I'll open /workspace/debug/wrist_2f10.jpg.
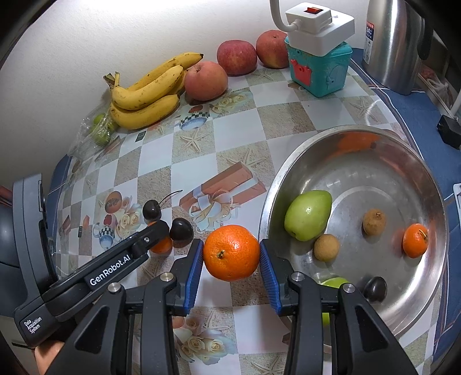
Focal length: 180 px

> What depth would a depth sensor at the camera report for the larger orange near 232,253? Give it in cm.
Estimated at 10.5cm.
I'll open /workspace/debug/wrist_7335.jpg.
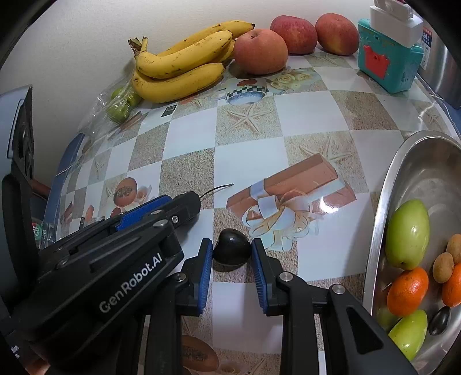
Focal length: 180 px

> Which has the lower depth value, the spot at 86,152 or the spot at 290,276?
The nearer one is the spot at 290,276.
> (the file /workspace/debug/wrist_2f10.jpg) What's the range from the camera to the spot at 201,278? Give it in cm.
Depth: 18.1cm.
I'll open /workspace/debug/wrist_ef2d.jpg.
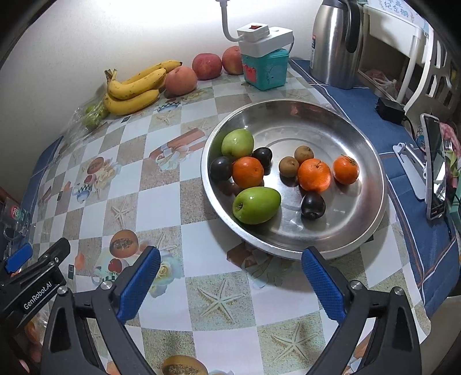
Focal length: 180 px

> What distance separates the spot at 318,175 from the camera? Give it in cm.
Approximately 17.2cm.
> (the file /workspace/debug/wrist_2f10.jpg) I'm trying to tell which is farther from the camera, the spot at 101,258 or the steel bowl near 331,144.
Looks like the steel bowl near 331,144.
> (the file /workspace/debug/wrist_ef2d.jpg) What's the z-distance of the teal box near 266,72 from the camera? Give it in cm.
Its depth is about 26.8cm.
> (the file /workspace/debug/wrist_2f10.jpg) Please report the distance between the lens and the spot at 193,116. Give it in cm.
That's 26.3cm.
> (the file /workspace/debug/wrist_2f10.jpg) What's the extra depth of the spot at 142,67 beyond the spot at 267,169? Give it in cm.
8.9cm, approximately.
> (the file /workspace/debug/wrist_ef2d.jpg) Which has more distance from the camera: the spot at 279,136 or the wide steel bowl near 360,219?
My answer is the spot at 279,136.
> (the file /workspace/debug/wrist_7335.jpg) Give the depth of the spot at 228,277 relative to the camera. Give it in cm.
It's about 12.9cm away.
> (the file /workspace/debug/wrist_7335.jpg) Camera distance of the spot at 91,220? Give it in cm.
Approximately 21.9cm.
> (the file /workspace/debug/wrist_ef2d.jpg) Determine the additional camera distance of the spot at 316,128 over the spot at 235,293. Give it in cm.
My estimate is 7.8cm.
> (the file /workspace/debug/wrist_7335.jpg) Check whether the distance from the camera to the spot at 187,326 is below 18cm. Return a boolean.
True
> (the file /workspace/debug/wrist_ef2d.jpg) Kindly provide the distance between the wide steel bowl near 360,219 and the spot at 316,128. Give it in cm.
That's roughly 15.4cm.
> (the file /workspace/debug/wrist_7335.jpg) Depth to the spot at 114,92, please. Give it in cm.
Approximately 30.1cm.
